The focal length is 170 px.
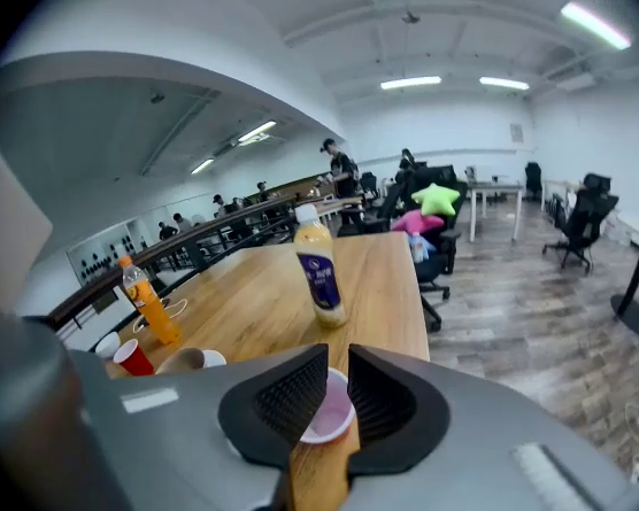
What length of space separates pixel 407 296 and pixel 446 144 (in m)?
5.953

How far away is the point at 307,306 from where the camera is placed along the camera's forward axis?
0.403 m

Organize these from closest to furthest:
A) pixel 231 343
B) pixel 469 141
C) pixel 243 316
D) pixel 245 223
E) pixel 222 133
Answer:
pixel 231 343 < pixel 243 316 < pixel 245 223 < pixel 469 141 < pixel 222 133

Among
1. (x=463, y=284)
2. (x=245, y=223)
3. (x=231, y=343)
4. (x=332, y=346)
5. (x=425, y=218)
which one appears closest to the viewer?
(x=332, y=346)

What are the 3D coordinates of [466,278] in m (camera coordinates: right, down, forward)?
(1.450, 0.215, 1.381)

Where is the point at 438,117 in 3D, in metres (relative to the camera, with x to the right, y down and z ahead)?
(3.249, -3.996, 3.566)

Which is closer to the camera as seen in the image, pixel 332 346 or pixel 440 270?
pixel 332 346

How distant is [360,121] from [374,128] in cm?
46.8

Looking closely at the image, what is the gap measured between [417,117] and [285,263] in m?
5.834

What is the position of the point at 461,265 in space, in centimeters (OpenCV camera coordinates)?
(156.7, 9.9, 157.3)

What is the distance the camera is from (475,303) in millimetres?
1075

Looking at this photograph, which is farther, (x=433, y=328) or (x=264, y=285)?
(x=433, y=328)

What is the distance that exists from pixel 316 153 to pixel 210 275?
19.040ft

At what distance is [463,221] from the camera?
275.7 cm

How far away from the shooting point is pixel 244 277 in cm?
67.0

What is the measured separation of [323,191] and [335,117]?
2.454 metres

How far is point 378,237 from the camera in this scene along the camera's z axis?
731mm

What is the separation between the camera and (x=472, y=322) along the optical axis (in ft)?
3.081

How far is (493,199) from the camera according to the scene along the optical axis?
361.2 cm

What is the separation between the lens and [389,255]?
1.782 feet

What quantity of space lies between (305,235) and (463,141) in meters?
6.240

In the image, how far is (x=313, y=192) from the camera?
18.296ft

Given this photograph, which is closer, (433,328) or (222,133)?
(433,328)
